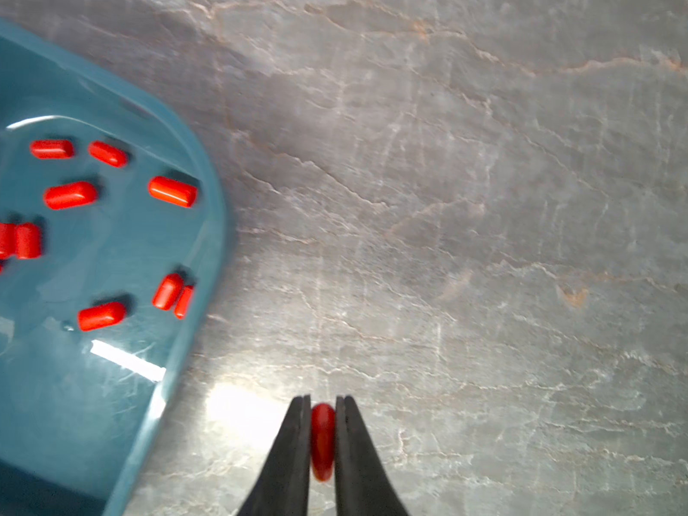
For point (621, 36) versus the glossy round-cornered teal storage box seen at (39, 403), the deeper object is point (621, 36).
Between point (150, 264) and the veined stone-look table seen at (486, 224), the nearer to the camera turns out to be point (150, 264).
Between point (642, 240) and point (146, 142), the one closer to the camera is point (146, 142).
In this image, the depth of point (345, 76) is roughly 17.0 centimeters.
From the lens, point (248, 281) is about 16.8 centimeters away.
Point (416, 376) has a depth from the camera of 18.5 centimeters.
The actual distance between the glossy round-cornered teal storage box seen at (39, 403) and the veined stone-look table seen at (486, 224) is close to 28.3 centimeters.
